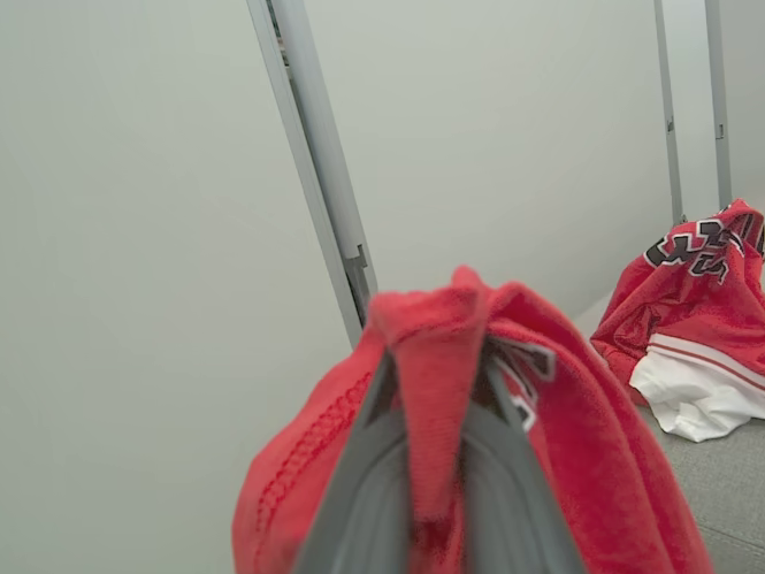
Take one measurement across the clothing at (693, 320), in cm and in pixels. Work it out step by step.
Real size ≈ 16.7 cm
Opposite edges: (661, 240), (736, 426)
Apparent size = √((736 - 661)² + (426 - 240)²) = 201 px
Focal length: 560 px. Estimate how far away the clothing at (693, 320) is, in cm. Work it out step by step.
Distance = focal length × real size / apparent size = 560 × 16.7 / 201 = 46.5 cm
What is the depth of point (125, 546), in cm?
59.7
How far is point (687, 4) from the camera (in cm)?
128.7
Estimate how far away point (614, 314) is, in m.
0.529
